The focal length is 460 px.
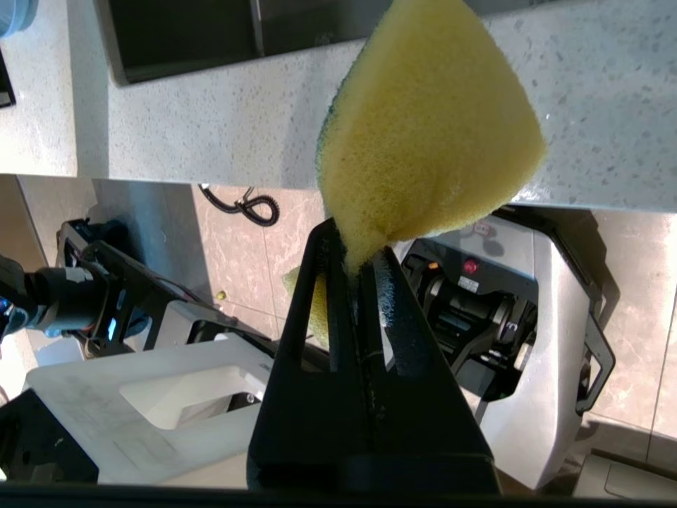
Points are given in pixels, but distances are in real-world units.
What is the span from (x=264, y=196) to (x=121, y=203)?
3.671 ft

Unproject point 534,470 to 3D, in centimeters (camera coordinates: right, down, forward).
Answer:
(43.3, 48.2, 103.6)

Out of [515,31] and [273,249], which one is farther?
[273,249]

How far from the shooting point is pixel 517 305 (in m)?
1.051

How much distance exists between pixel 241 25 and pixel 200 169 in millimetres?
267

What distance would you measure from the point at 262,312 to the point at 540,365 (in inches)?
47.58

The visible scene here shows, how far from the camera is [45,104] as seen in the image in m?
0.587

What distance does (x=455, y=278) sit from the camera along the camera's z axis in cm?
102.3

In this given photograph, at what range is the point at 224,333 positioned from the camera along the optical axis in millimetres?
524

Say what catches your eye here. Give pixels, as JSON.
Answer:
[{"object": "sponge", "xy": [430, 133]}]

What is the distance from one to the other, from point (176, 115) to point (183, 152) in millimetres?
35

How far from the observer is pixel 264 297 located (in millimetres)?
1875

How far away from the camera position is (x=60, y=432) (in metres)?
0.267

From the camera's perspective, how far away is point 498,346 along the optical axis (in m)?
1.091

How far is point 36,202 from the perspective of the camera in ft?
10.041

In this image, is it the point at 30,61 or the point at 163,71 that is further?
the point at 30,61

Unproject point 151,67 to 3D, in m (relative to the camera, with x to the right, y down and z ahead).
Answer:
(-0.212, -0.212, 0.499)

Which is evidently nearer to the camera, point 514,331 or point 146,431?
point 146,431
